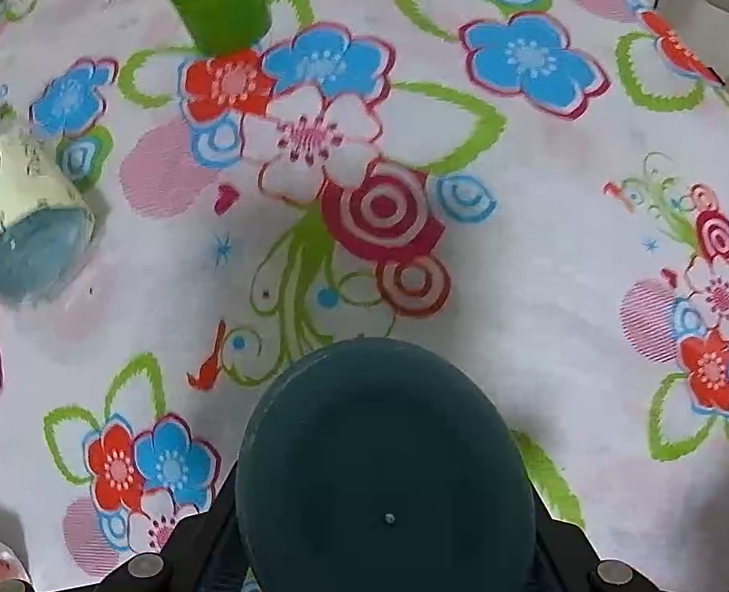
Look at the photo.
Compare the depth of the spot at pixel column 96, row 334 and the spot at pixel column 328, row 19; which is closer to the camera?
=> The spot at pixel column 96, row 334.
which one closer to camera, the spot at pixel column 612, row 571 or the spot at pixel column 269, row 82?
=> The spot at pixel column 612, row 571.
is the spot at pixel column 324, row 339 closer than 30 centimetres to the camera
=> Yes.
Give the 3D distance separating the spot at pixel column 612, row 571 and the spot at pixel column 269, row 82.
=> Approximately 26.1 centimetres.
